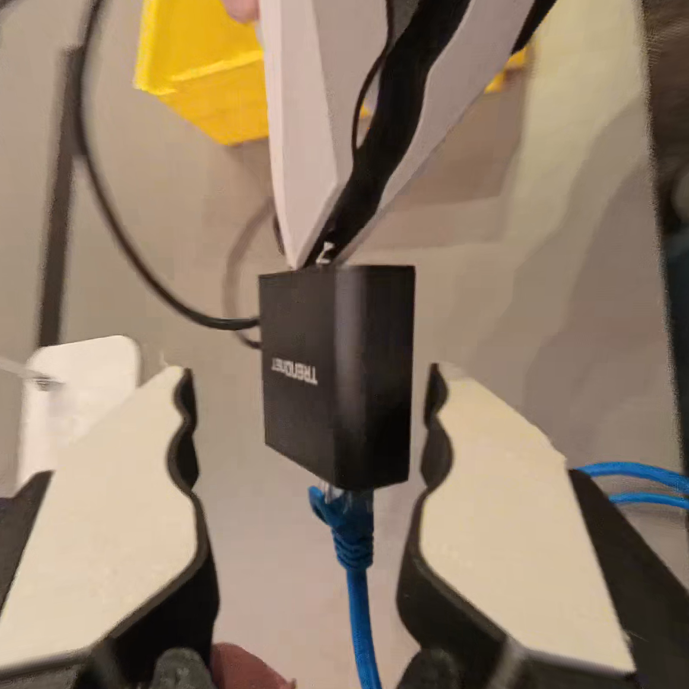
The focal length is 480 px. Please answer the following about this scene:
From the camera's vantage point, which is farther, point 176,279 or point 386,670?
point 176,279

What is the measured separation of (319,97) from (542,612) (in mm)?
98

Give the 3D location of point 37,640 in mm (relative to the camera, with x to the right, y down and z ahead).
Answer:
(-40, 38, 54)

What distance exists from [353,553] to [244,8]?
0.462 ft

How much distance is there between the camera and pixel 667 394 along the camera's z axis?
0.322 meters

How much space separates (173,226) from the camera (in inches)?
20.08

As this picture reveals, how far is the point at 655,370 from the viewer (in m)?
0.328

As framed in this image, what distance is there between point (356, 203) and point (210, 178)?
428 mm

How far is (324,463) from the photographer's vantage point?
113mm

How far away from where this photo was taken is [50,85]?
0.645 m

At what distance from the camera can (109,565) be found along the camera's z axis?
0.065 metres

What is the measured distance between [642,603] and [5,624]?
8.6 centimetres

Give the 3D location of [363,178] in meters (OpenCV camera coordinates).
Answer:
(0.004, -0.039, 0.124)

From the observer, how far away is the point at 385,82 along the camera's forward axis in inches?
4.93

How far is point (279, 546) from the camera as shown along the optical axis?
38.4 centimetres

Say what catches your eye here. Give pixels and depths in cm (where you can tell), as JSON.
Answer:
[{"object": "grey table", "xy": [572, 268], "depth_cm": 36.2}, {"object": "small black switch", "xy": [335, 373], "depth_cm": 10.8}, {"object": "blue cord", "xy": [356, 564]}]
